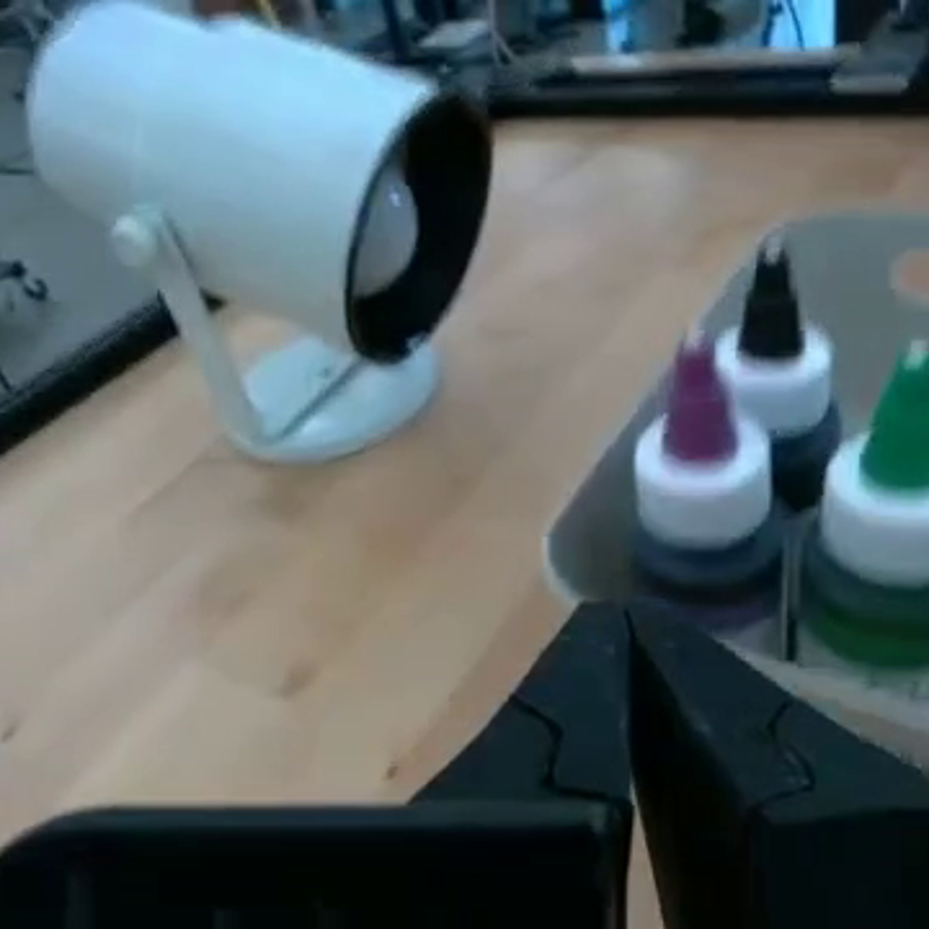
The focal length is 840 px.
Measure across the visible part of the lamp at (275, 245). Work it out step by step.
True size ≈ 16.4 cm
Endpoints: (45, 180), (452, 296)
Apparent size = √((452 - 45)² + (296 - 180)²) = 423 px
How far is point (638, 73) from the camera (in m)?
0.70
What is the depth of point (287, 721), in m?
0.26
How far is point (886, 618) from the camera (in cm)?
15.4
